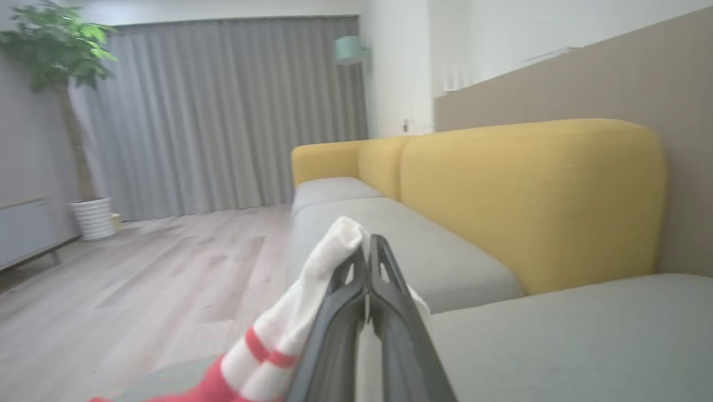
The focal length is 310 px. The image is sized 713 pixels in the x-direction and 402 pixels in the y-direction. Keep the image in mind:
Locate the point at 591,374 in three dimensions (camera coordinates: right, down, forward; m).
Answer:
(0.273, 0.201, 0.325)

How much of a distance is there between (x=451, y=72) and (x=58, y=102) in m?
3.30

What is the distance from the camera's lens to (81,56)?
261.0 cm

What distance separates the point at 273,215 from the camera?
324.3 cm

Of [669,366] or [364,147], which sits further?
[364,147]

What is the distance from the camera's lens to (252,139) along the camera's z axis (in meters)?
3.71

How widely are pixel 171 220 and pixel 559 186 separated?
12.358ft

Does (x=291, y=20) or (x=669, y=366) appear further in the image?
(x=291, y=20)

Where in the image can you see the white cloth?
(315, 291)

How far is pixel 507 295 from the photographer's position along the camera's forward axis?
0.68 meters

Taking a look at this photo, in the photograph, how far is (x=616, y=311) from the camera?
0.45 metres

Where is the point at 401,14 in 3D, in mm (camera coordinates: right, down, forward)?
(336, -1382, 2308)

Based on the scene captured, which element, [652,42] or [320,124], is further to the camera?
[320,124]

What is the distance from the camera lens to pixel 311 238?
1.06 metres

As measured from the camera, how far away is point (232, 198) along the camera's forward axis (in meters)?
3.77

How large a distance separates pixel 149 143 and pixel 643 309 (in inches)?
167.66

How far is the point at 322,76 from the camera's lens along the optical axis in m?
3.76

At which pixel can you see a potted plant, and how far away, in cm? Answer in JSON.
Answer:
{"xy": [58, 55], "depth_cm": 248.2}

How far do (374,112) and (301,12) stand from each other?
56.00 inches
